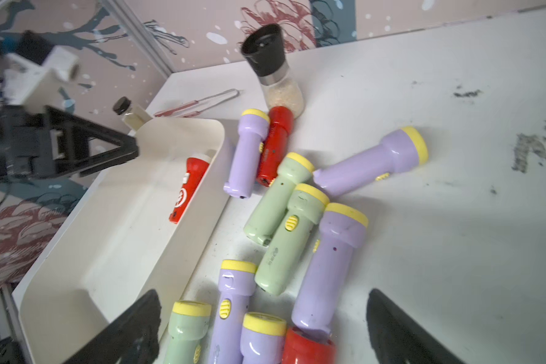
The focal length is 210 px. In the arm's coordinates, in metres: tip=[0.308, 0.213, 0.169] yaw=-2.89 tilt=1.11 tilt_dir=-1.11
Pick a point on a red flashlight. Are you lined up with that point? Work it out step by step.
Red flashlight: at (280, 114)
Where the gripper would land, going straight down: (317, 317)
Error right in the image ≈ -0.020 m
Error up in the image ≈ 0.259 m
Image right, in the arm's axes = (cos(yaw), sin(yaw)) = (cos(-2.89), sin(-2.89)) = (-0.969, -0.249)
Image up, in the arm's axes = (-sin(yaw), cos(yaw)) = (0.249, -0.969)
Move = error right · image right + error up · image up = -0.020 · (-0.969, -0.249) + 0.259 · (0.249, -0.969) = (0.084, -0.246) m
Goal = tip + move = (0.308, 0.213) + (0.084, -0.246) = (0.392, -0.033) m
Length of the move = √(0.084² + (-0.246)²) = 0.260 m
Lined up (within 0.02 m)? 0.260 ≥ 0.02, so no
